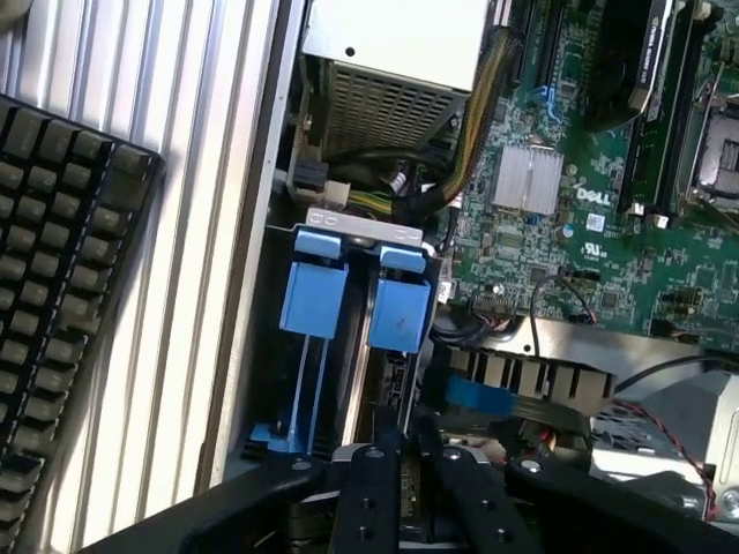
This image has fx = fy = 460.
Q: which of the spot at pixel (x=31, y=341) and the spot at pixel (x=381, y=341) does the camera see from farther away
A: The spot at pixel (x=31, y=341)
Q: Let me know the depth of the spot at pixel (x=640, y=300).
A: Approximately 0.336m
Q: How much distance lies between the spot at pixel (x=640, y=300) and the spot at pixel (x=360, y=53), point to point?
A: Approximately 0.287m
Q: Please report the distance between the lens and the spot at pixel (x=46, y=204).
A: Approximately 0.277m
